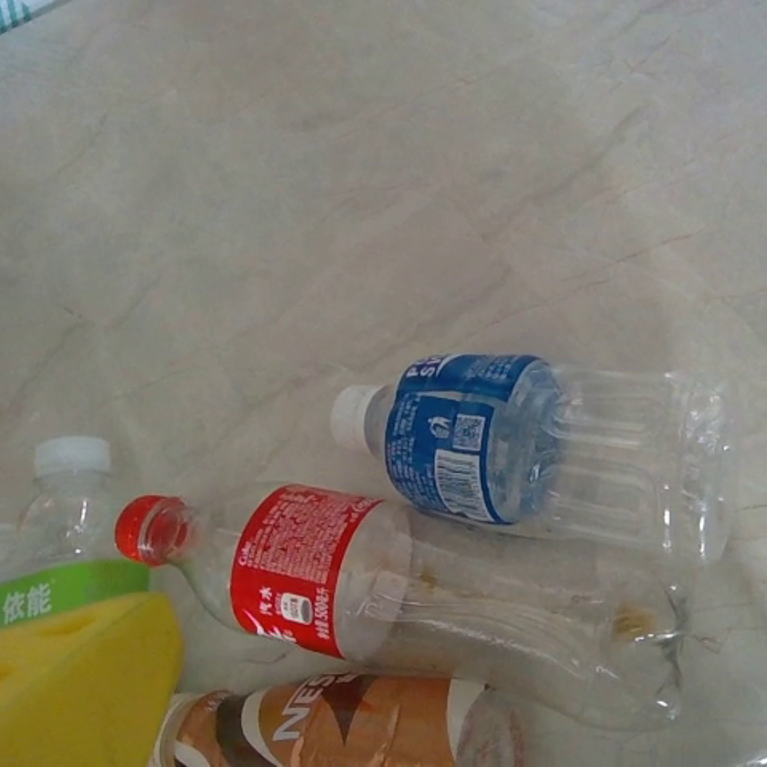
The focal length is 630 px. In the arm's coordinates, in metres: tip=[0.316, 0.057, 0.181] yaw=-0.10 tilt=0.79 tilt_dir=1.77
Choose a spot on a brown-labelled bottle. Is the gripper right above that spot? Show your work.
Brown-labelled bottle: at (344, 715)
Going straight down, the gripper lands at: (598, 593)
Offset right in the picture: about -0.089 m
Offset up in the picture: about -0.041 m
Picture right, in the arm's axes = (cos(yaw), sin(yaw)) = (cos(-0.10), sin(-0.10)) = (0.995, -0.100)
Picture up, in the arm's axes = (-sin(yaw), cos(yaw)) = (0.100, 0.995)
Move = offset right * picture right + offset up * picture up = -0.089 * (0.995, -0.100) + (-0.041) * (0.100, 0.995) = (-0.093, -0.032) m
Goal = tip + move = (0.316, 0.057) + (-0.093, -0.032) = (0.223, 0.025) m
Length of the move = sqrt((-0.093)^2 + (-0.032)^2) = 0.098 m
Lined up (within 0.02 m)? 0.098 >= 0.02, so no
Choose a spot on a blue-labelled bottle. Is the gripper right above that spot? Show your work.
Blue-labelled bottle: at (472, 440)
Going straight down, the gripper lands at: (598, 593)
Offset right in the picture: about -0.037 m
Offset up in the picture: about 0.051 m
Picture right, in the arm's axes = (cos(yaw), sin(yaw)) = (cos(-0.10), sin(-0.10)) = (0.995, -0.100)
Picture up, in the arm's axes = (-sin(yaw), cos(yaw)) = (0.100, 0.995)
Move = offset right * picture right + offset up * picture up = -0.037 * (0.995, -0.100) + 0.051 * (0.100, 0.995) = (-0.032, 0.054) m
Goal = tip + move = (0.316, 0.057) + (-0.032, 0.054) = (0.284, 0.111) m
Length of the move = sqrt((-0.032)^2 + 0.054^2) = 0.063 m
Lined up (within 0.02 m)? 0.063 >= 0.02, so no
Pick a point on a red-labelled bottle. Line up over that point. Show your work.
Red-labelled bottle: at (312, 584)
Going straight down, the gripper lands at: (598, 593)
Offset right in the picture: about -0.099 m
Offset up in the picture: about 0.003 m
Picture right, in the arm's axes = (cos(yaw), sin(yaw)) = (cos(-0.10), sin(-0.10)) = (0.995, -0.100)
Picture up, in the arm's axes = (-sin(yaw), cos(yaw)) = (0.100, 0.995)
Move = offset right * picture right + offset up * picture up = -0.099 * (0.995, -0.100) + 0.003 * (0.100, 0.995) = (-0.098, 0.013) m
Goal = tip + move = (0.316, 0.057) + (-0.098, 0.013) = (0.218, 0.070) m
Length of the move = sqrt((-0.098)^2 + 0.013^2) = 0.099 m
Lined up to begin with (within 0.02 m)? 0.099 >= 0.02, so no
